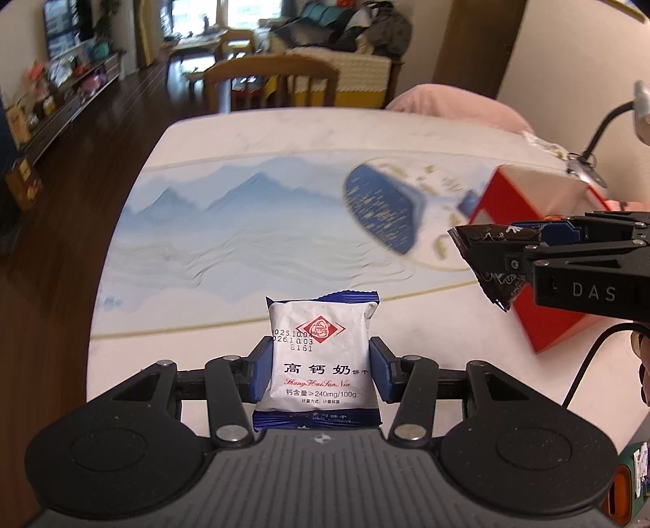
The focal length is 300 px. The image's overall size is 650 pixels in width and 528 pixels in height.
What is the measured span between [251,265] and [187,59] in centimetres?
409.0

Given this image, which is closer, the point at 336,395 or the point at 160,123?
the point at 336,395

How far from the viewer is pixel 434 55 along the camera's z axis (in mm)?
1747

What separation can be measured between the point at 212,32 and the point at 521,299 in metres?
4.123

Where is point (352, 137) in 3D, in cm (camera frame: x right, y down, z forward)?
(5.5, -24.2, 51.7)

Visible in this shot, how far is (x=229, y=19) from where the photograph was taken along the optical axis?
3.191 meters

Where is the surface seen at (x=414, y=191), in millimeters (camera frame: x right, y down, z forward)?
(140, -119, 435)

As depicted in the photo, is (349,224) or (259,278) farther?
(349,224)

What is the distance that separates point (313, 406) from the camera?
0.432 feet

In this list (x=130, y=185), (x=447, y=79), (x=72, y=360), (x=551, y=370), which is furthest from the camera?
(x=447, y=79)

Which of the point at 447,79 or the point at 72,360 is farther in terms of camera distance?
the point at 447,79

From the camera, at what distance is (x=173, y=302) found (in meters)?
0.278

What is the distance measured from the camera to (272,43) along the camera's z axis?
79.30 inches

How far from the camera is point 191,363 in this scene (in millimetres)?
244

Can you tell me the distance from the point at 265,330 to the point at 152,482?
0.775ft

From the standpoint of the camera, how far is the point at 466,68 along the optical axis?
186.6 cm

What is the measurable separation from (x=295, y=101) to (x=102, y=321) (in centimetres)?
191.3

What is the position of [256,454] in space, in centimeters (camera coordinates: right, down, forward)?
(-1.3, 3.7, 5.3)

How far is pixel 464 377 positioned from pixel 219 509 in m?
0.083

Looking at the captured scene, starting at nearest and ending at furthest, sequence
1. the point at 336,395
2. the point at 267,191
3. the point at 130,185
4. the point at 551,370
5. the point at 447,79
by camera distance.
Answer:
the point at 336,395 < the point at 551,370 < the point at 267,191 < the point at 130,185 < the point at 447,79

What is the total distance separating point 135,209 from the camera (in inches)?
13.95

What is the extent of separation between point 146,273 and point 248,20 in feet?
15.981

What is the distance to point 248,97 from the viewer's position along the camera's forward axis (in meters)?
2.129
